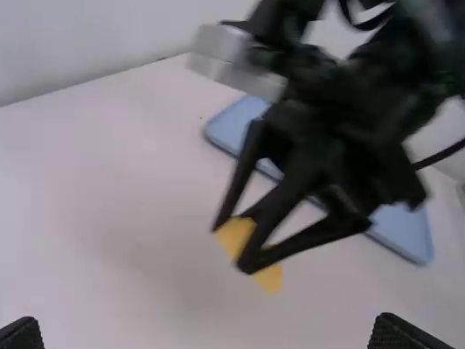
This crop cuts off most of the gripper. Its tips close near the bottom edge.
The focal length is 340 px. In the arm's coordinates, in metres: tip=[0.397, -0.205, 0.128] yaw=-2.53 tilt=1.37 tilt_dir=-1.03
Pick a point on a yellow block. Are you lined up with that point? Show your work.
Yellow block: pixel (235, 236)
Going straight down, the gripper lands: below the image
Error right in the image ≈ 0.038 m
Error up in the image ≈ 0.110 m
Image right, in the arm's axes = (cos(yaw), sin(yaw)) = (cos(-2.53), sin(-2.53)) = (-0.819, -0.574)
Image up, in the arm's axes = (-sin(yaw), cos(yaw)) = (0.574, -0.819)
Move = error right × image right + error up × image up = 0.038 × (-0.819, -0.574) + 0.110 × (0.574, -0.819) = (0.032, -0.112) m
Goal = tip + move = (0.397, -0.205) + (0.032, -0.112) = (0.429, -0.317) m
Distance to move = √(0.032² + (-0.112)²) = 0.116 m
Lined up (within 0.02 m)? 0.116 ≥ 0.02, so no
